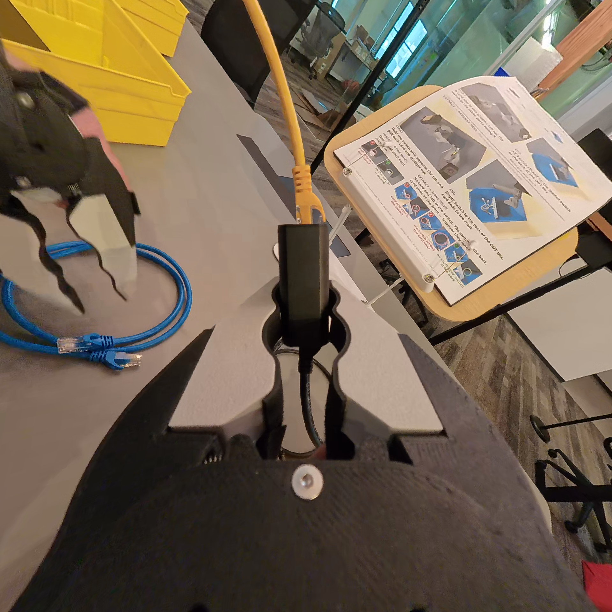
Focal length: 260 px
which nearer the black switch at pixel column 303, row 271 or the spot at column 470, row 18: the black switch at pixel column 303, row 271
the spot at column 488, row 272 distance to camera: 0.348 m
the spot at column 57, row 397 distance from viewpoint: 0.209 m
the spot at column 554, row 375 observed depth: 3.751 m
